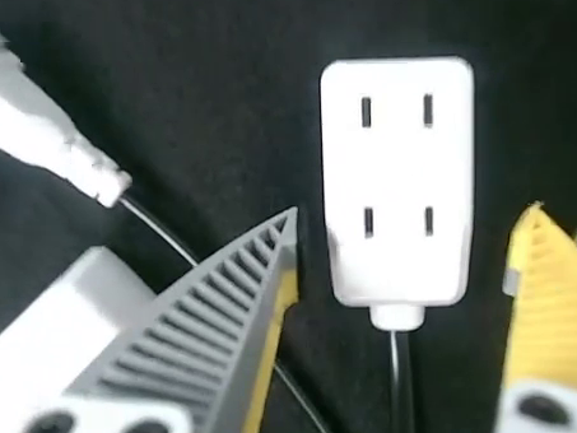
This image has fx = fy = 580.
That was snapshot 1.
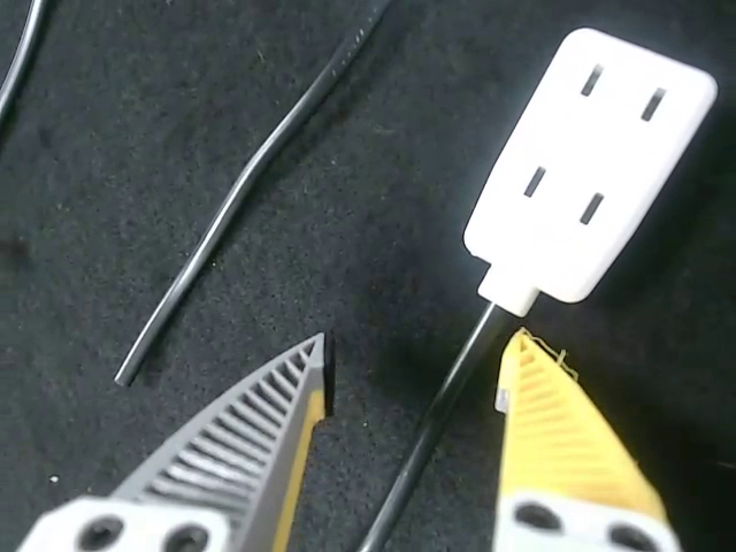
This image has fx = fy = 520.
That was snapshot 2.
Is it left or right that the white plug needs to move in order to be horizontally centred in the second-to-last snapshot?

right

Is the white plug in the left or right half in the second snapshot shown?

right

